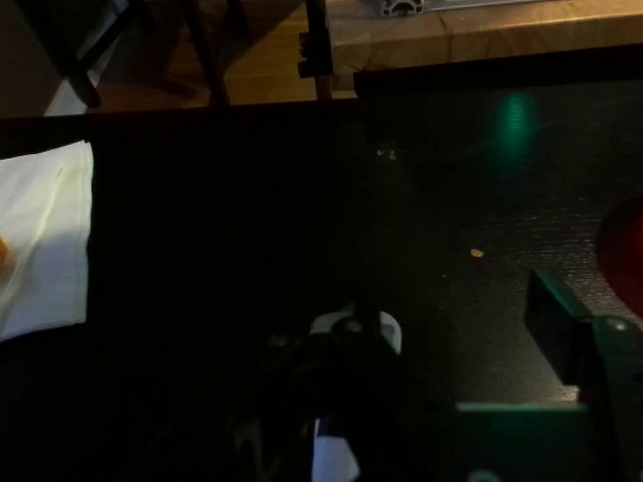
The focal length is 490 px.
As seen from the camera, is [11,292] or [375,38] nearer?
[11,292]

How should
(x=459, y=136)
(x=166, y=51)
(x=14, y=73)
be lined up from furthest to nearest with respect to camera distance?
(x=166, y=51) > (x=14, y=73) > (x=459, y=136)

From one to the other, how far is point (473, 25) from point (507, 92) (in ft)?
0.229

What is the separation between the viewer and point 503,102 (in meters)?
0.408

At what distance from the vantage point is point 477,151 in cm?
37.6

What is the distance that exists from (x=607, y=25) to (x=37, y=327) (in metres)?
0.504

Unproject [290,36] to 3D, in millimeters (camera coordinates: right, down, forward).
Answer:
(-113, -773, 1877)

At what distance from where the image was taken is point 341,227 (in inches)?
13.64

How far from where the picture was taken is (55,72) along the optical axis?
1.645 meters

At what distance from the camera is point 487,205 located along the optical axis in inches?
13.51

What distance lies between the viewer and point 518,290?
0.299m

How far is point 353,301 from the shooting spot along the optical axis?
12.05 inches

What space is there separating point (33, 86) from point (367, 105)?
1.484 m

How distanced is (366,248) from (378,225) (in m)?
0.021

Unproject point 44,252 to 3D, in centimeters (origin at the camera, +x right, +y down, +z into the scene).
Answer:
(-18.9, 0.8, 35.7)

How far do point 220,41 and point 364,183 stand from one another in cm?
172.7

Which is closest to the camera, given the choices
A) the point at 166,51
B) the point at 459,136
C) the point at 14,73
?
the point at 459,136

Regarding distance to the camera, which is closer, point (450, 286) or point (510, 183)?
point (450, 286)

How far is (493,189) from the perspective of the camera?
0.351 m

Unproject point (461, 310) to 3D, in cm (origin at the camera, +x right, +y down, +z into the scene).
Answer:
(8.7, 4.3, 29.6)

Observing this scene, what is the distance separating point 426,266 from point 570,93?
0.732 feet

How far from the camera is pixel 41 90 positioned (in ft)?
5.206

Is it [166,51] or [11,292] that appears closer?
[11,292]
